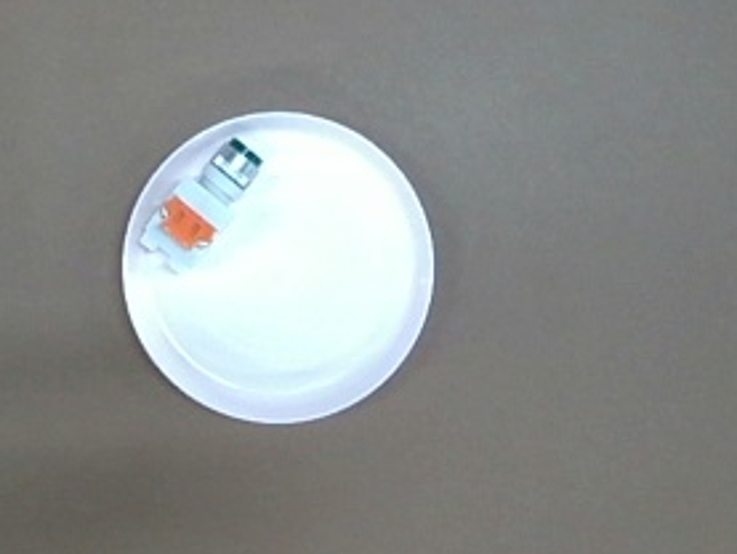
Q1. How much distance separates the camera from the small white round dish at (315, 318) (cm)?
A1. about 62.7 centimeters

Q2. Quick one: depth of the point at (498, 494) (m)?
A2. about 0.648 meters

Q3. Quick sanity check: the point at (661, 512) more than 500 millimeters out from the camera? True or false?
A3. true

